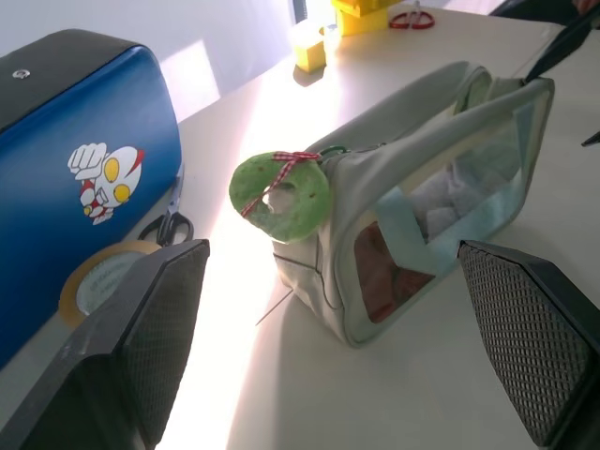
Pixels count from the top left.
<question>If depth keying removed only the more distant of the tape roll and the green plush keychain, would the green plush keychain disappear from the picture?</question>
<answer>no</answer>
<question>Is the x-value of the green plush keychain larger than that of the tape roll in the image?</question>
<answer>yes</answer>
<question>A scan reads the image's pixels row by row starting from the top. Which does it reach first, the tape roll or the green plush keychain?</question>
<answer>the green plush keychain</answer>
<question>Would the tape roll need a longer hook than the green plush keychain to pull it in to the camera?</question>
<answer>yes</answer>
<question>If the arm must grab whichever item is horizontally nearer the left edge of the image, which does it take, the green plush keychain or the tape roll?</question>
<answer>the tape roll</answer>
